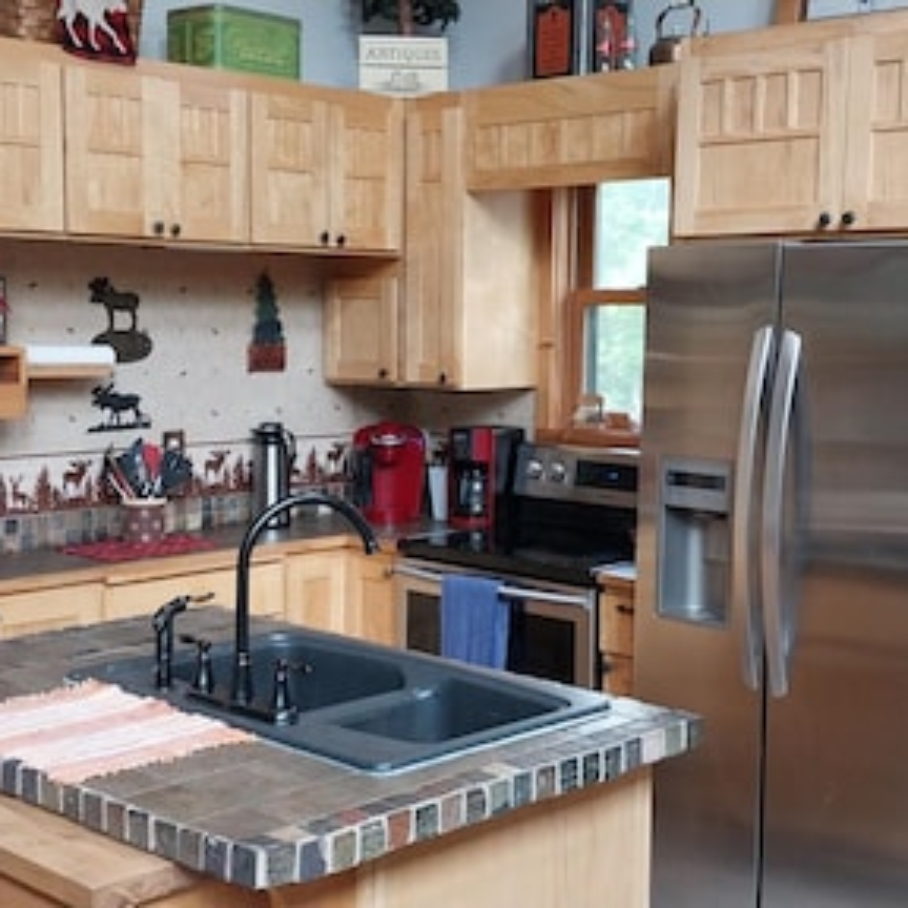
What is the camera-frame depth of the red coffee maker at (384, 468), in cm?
486.7
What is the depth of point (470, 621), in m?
4.11
